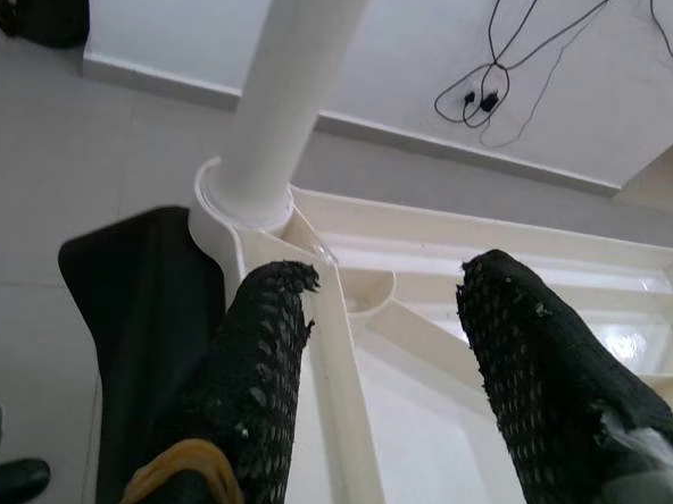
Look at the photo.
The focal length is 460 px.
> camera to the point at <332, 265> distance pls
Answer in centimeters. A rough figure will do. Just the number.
23
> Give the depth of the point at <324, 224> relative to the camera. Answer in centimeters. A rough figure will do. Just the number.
27
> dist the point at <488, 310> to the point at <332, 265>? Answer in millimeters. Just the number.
145
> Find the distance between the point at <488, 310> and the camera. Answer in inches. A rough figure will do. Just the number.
3
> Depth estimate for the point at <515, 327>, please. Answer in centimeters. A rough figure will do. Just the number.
7
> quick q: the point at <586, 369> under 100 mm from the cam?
Yes
